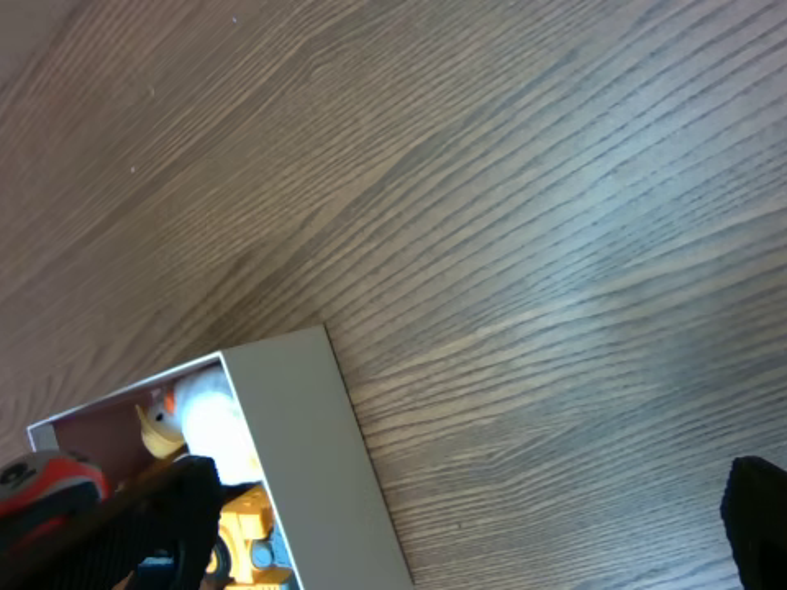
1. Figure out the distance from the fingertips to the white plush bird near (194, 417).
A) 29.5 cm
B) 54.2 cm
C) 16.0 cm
A
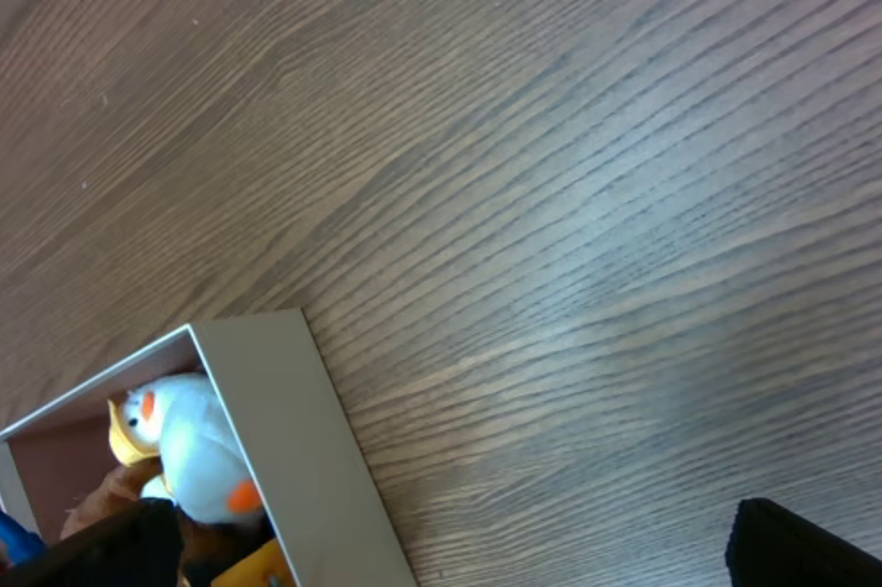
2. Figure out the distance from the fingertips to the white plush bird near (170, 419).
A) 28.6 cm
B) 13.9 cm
A
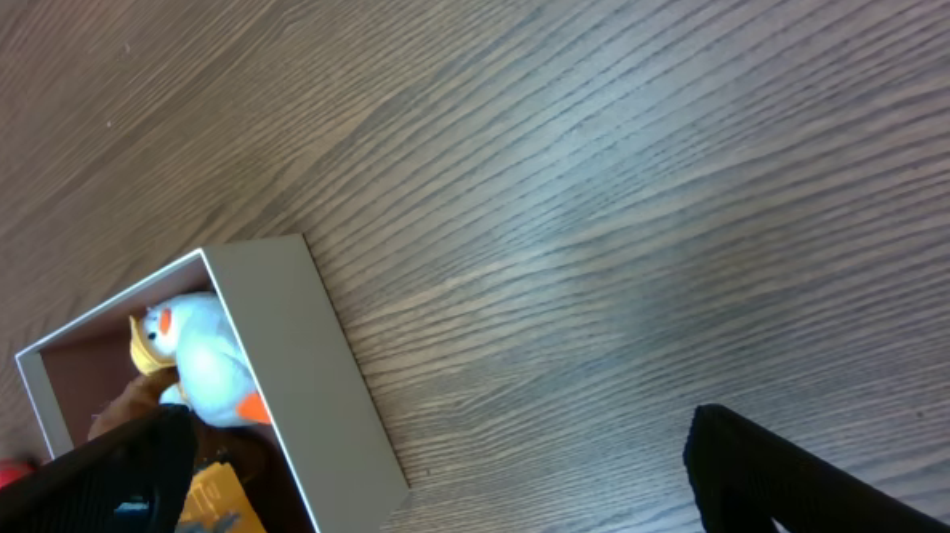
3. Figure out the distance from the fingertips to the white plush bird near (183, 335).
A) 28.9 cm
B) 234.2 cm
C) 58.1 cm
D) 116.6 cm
A
